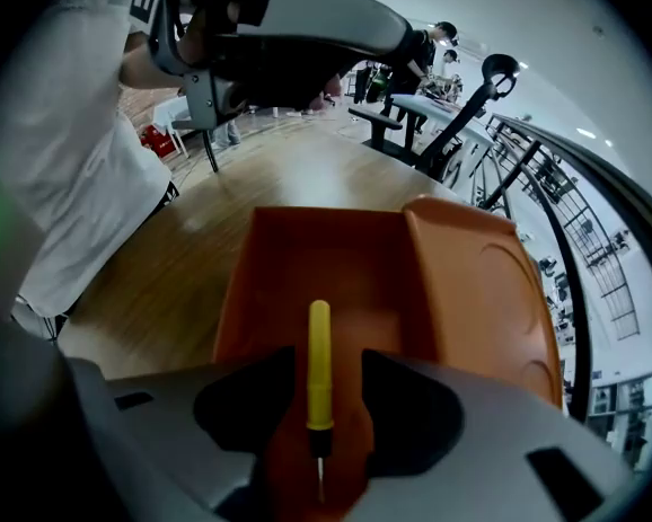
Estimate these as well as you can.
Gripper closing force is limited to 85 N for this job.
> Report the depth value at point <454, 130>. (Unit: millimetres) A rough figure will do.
430
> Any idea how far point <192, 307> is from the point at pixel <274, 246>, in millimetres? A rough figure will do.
96
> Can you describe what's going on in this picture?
A gripper is positioned over an open orange container on a wooden tabletop, with a yellow-handled screwdriver between its dark fingertips. Someone in a white top is at the left, and other people stand in the background. The bright indoor space also has a chair and dark railings.
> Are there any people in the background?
Yes, there are people standing in the background.
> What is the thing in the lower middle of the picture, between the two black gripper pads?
A yellow-handled screwdriver
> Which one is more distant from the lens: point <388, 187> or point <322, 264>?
point <388, 187>
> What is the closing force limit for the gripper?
85 N
